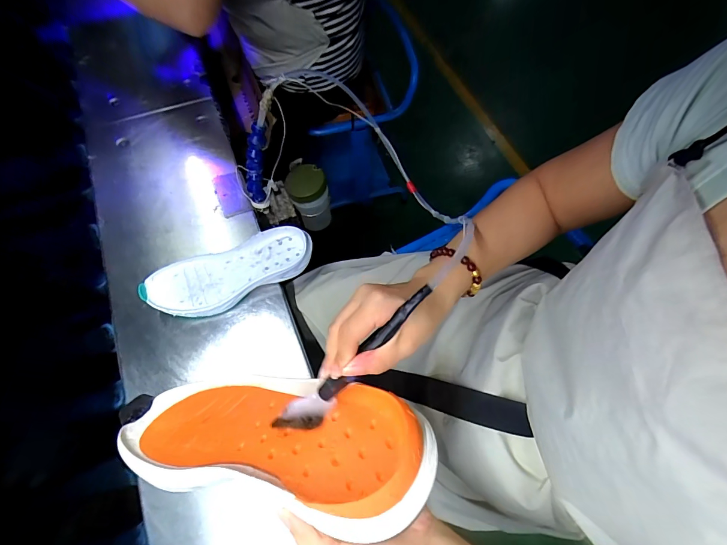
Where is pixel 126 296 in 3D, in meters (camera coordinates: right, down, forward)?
(-0.326, 0.033, 0.474)

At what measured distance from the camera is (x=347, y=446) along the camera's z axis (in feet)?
0.870

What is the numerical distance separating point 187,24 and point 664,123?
552 millimetres

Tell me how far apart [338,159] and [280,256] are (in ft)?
2.123

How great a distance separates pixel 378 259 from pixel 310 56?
455mm

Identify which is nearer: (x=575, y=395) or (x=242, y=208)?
(x=575, y=395)

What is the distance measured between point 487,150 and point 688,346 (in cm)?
154.0

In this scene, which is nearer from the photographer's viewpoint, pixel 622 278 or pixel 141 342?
pixel 622 278

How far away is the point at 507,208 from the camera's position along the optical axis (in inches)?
13.15

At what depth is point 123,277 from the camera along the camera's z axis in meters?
0.485

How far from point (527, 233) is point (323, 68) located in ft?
2.076

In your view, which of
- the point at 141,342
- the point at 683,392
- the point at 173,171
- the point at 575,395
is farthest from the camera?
the point at 173,171

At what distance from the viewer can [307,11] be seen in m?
0.611

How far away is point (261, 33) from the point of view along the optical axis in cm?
62.8

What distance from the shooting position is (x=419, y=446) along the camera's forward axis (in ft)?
0.758

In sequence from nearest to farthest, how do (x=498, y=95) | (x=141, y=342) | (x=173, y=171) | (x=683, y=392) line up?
1. (x=683, y=392)
2. (x=141, y=342)
3. (x=173, y=171)
4. (x=498, y=95)

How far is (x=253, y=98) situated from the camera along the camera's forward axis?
0.729 meters

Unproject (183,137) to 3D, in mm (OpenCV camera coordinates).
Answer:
(-303, -228, 580)

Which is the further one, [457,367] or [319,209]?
[319,209]

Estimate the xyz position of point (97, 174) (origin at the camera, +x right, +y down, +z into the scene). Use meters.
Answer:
(-0.416, -0.152, 0.539)

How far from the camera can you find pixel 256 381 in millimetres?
371

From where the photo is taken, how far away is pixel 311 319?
524 mm

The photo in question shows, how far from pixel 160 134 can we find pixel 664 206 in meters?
0.665
